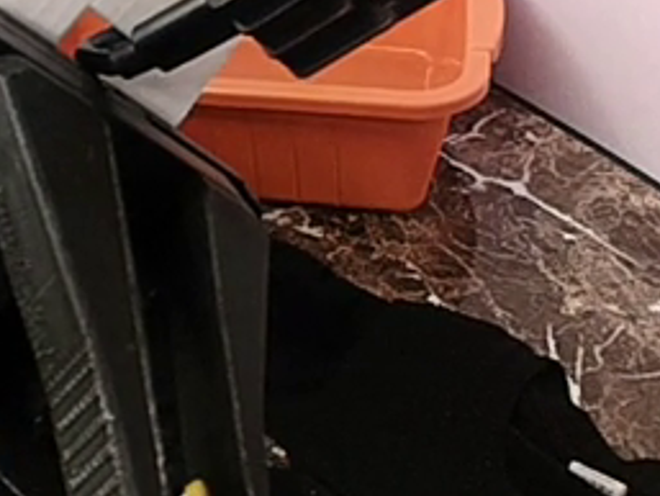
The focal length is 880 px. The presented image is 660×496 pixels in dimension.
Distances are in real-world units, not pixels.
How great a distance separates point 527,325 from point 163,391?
40.7cm

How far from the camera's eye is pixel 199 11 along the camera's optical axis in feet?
0.464

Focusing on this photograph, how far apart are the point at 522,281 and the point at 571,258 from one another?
0.140 ft

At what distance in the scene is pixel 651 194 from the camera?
1.960ft

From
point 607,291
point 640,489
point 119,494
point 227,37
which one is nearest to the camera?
point 119,494

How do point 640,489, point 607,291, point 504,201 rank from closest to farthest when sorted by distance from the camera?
point 640,489 < point 607,291 < point 504,201

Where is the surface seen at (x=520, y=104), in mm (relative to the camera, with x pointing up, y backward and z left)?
(119, -719, -159)

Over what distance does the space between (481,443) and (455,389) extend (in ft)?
0.107

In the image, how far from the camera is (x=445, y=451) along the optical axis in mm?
410

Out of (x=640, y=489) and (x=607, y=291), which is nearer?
(x=640, y=489)

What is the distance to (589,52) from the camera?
646mm

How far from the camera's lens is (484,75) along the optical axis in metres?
0.496

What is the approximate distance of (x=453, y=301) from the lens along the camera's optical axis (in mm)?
511

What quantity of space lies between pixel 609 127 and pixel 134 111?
1.876 ft

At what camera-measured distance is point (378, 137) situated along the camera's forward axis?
20.02 inches

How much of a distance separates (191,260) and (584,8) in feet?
1.880

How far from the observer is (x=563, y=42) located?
665mm

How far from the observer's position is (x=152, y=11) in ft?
0.496

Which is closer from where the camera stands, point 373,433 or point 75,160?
point 75,160

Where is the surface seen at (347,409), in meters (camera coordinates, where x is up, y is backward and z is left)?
(-0.079, -0.425, -0.009)

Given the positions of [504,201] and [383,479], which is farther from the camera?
[504,201]

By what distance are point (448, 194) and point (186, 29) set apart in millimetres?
457

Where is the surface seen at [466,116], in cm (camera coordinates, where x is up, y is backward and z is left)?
(10.0, -66.6, -10.5)
